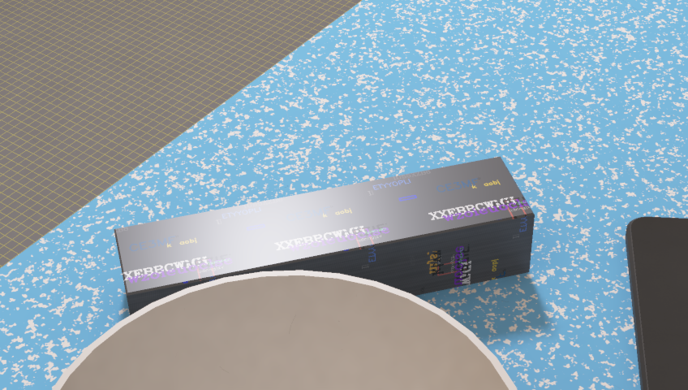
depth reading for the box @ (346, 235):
561 mm
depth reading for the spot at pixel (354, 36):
751 mm
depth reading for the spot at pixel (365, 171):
654 mm
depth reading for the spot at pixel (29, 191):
1650 mm
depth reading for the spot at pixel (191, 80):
1835 mm
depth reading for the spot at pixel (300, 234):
562 mm
